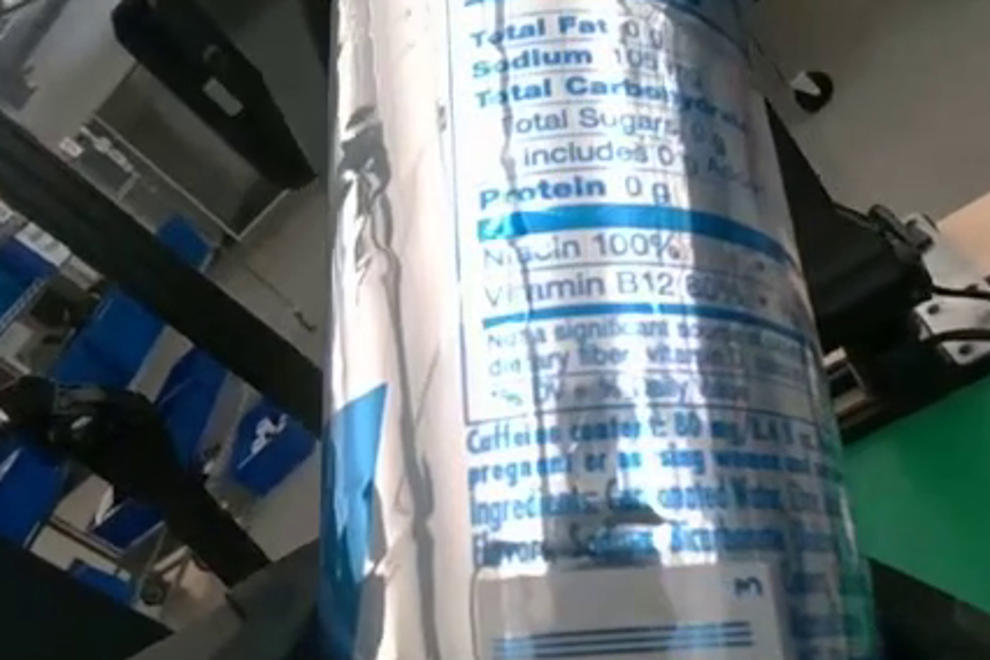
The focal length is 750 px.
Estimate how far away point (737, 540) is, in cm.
6.5
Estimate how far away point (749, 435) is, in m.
0.069
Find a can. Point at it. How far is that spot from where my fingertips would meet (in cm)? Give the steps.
Where the fingertips would meet: at (561, 538), depth ≈ 10.9 cm
Can: at (591, 554), depth ≈ 6.4 cm
Ahead = object depth - fingertip depth = 6.4 - 10.9 = -4.5 cm
Right of the fingertips ≈ -0.2 cm
Down from the fingertips ≈ -0.6 cm
Total distance = sqrt(ahead^2 + right^2 + down^2) = sqrt((-4.5)^2 + (-0.2)^2 + (-0.6)^2) = 4.5 cm
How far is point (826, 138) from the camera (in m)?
2.318
